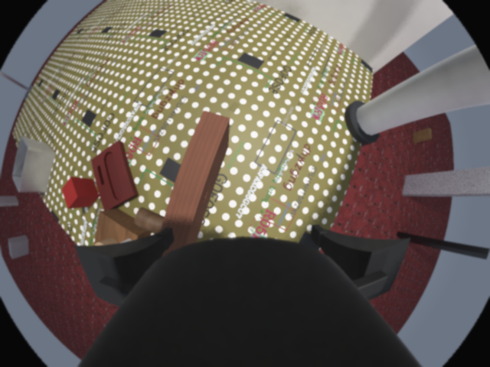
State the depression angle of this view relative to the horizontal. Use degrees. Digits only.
83

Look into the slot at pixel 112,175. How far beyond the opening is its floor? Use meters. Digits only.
0.006

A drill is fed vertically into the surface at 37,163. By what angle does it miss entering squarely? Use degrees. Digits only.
90

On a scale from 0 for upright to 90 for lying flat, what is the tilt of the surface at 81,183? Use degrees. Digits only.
0

